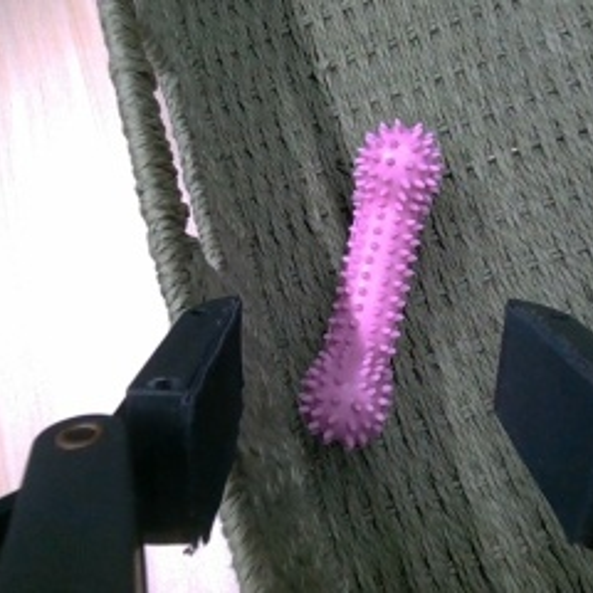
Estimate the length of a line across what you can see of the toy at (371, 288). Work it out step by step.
Physical size ≈ 11.3 cm
Edges: (336, 440), (409, 127)
Size in the image = √((409 − 336)² + (440 − 127)²) = 321 px
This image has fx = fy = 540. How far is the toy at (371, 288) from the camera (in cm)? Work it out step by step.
Distance = focal length × physical size ÷ size in the image = 540 × 11.3 ÷ 321 = 19.0 cm
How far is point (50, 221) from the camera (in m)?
0.272
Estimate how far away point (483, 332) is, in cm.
22.6
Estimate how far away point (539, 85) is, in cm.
24.5
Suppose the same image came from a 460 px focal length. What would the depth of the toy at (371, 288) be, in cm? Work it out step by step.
Distance = focal length × physical size ÷ size in the image = 460 × 11.3 ÷ 321 = 16.2 cm
